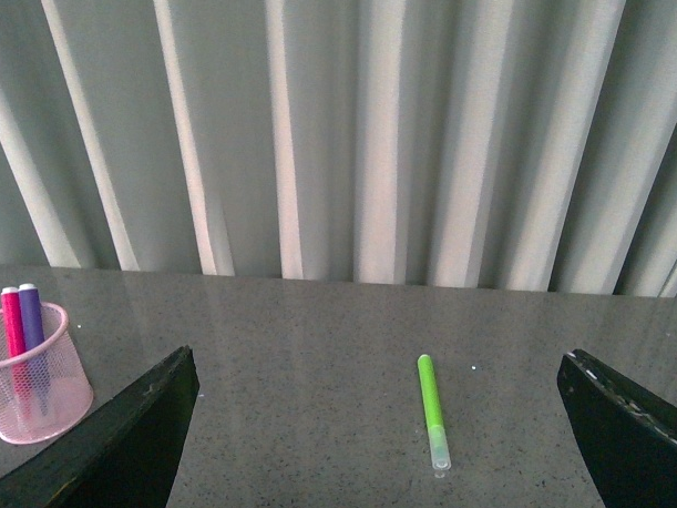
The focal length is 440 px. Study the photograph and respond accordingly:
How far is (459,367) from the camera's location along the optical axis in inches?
19.14

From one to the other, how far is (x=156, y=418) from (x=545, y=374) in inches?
19.17

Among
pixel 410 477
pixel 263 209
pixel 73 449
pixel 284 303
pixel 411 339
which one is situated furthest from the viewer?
pixel 263 209

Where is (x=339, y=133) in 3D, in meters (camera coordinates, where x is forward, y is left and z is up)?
(0.586, -0.001, 0.159)

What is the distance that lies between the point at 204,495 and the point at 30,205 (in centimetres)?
52.4

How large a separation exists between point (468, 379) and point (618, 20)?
0.40 m

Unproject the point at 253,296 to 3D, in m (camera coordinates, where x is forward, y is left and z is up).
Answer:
(0.619, 0.120, -0.060)

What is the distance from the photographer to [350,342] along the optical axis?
1.735ft

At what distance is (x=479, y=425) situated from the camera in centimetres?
41.6

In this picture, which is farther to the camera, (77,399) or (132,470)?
(77,399)

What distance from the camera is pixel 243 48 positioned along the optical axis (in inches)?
21.11

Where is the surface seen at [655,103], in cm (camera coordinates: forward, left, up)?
(49.2, -35.2, 16.7)

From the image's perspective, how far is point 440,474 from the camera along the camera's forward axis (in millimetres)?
370

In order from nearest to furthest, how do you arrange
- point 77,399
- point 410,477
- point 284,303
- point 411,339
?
point 410,477 → point 77,399 → point 411,339 → point 284,303

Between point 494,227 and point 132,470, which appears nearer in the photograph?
point 132,470

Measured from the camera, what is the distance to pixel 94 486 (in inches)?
2.52

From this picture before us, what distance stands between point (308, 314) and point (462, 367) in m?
0.21

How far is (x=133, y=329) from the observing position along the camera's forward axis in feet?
1.81

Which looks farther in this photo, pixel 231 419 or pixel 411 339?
pixel 411 339

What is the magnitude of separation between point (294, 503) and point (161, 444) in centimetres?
31.1

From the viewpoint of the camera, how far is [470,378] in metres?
0.47

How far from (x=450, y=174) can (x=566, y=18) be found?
0.21m

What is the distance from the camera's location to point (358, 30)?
0.51 meters
